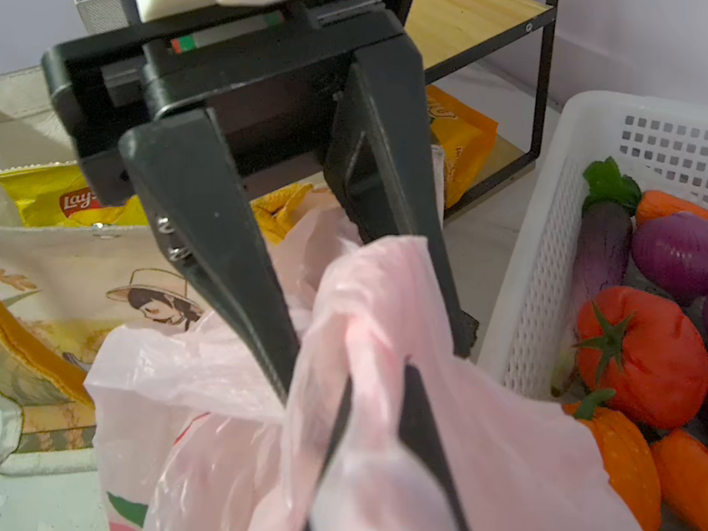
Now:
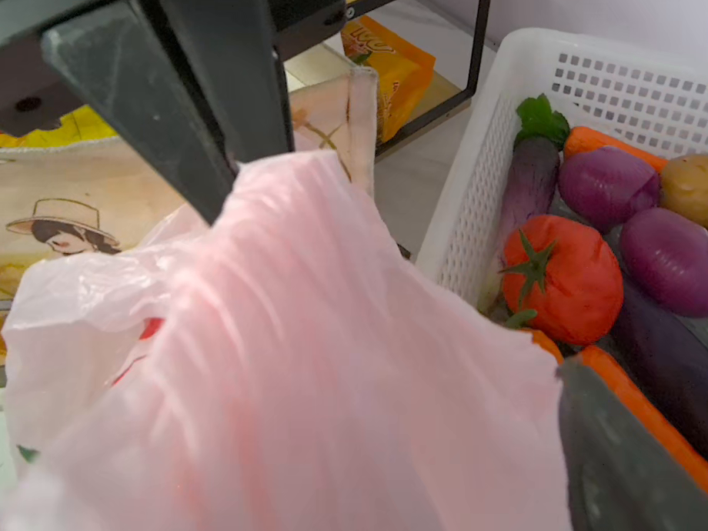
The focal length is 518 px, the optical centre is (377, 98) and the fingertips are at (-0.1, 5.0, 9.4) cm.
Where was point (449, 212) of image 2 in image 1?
[518, 281]
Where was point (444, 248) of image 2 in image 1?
[514, 321]
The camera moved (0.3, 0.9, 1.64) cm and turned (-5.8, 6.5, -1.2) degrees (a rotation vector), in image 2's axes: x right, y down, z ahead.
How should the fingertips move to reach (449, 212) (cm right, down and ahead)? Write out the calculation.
Same point in image 1: (518, 281)
Lens distortion: small, but non-square pixels can throw off triangulation
Estimated depth ≈ 32.7 cm
Right of the camera ≈ 4.5 cm
Down from the camera ≈ 6.7 cm
From the fingertips = (right, down, depth) - fingertips = (4.5, 6.7, 32.7) - (-0.1, 5.0, 9.4) = (4.6, 1.7, 23.3) cm
Would the fingertips close on that exact spot? no
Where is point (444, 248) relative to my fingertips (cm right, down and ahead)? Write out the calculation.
Same point in image 1: (514, 321)
Lens distortion: small, but non-square pixels can throw off triangulation
Estimated depth ≈ 30.8 cm
Right of the camera ≈ 4.0 cm
Down from the camera ≈ 8.4 cm
From the fingertips = (right, down, depth) - fingertips = (4.0, 8.4, 30.8) - (-0.1, 5.0, 9.4) = (4.1, 3.4, 21.4) cm
Would the fingertips close on that exact spot? no
